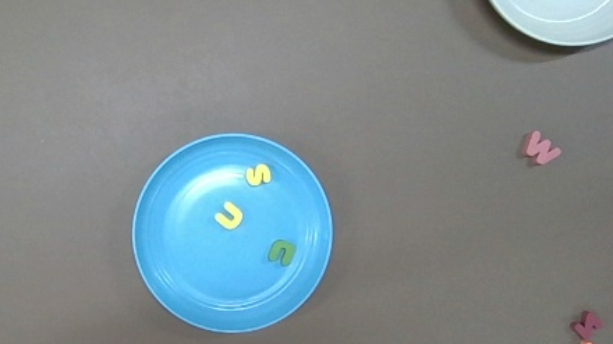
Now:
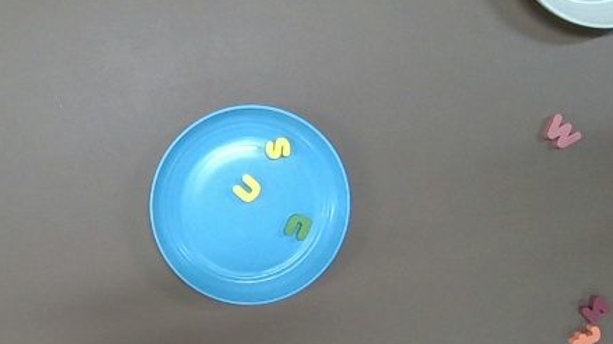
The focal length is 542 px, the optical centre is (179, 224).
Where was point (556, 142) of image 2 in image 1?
[536, 159]
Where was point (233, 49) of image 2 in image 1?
[210, 79]
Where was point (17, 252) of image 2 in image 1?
[2, 287]
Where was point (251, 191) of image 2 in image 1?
[233, 218]
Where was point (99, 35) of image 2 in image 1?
[78, 71]
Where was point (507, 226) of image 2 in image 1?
[493, 244]
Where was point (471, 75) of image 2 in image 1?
[447, 96]
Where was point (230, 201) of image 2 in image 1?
[213, 229]
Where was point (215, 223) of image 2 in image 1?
[199, 252]
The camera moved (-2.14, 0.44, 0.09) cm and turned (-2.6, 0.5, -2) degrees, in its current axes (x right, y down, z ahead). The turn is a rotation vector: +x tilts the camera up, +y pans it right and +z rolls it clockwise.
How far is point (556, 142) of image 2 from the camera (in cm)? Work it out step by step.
In image 1: (536, 159)
Lens distortion: small
Without the rotation = (536, 159) rotated by (2.6, -0.5, 2) degrees = (534, 147)
Shift in x = 534 - 556 = -22 px
Pixels from centre = 534 - 179 = 355 px
Depth = (focal length * move right - pixels from centre * move ahead) / shift = (542 * (-2.14) - 355 * 0.09) / (-22) = (-1159.88 - 31.95) / (-22) = -1191.83 / (-22) = 54.2 cm
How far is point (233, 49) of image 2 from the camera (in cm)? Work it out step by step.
In image 1: (210, 79)
Lens distortion: small
Without the rotation = (210, 79) rotated by (2.6, -0.5, 2) degrees = (211, 53)
Shift in x = 211 - 233 = -22 px
Pixels from centre = 211 - 179 = 32 px
Depth = (focal length * move right - pixels from centre * move ahead) / shift = (542 * (-2.14) - 32 * 0.09) / (-22) = (-1159.88 - 2.88) / (-22) = -1162.76 / (-22) = 52.9 cm
